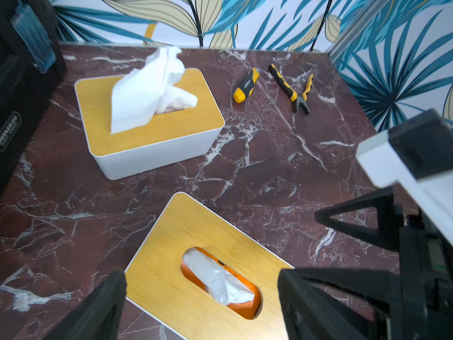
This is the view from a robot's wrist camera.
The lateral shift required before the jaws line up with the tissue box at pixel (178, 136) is four centimetres to the left.
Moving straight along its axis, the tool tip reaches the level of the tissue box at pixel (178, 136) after twenty-two centimetres.
